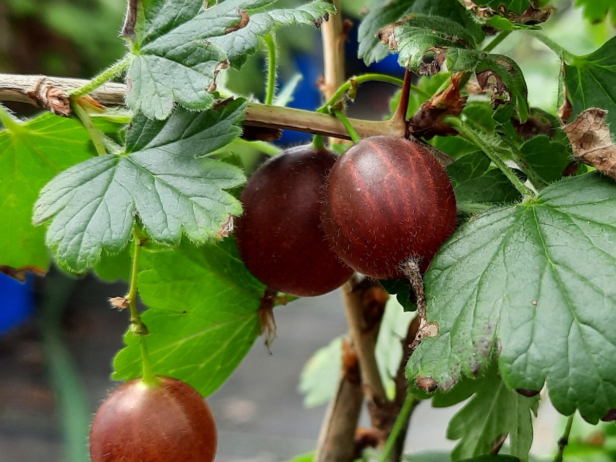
**Question:** Estimate the actual length of the ripe gooseberry fruit @ <289, 224>. Measure in mm.
**Answer:** about 22 millimetres

**Question:** Could you tell me the width of the curled dry leaf @ <437, 110>? Measure in mm.
**Answer:** about 7 millimetres

**Question:** Give me the range from the camera to the small green leaflet @ <146, 188>. Measure in mm.
**Answer:** about 138 millimetres

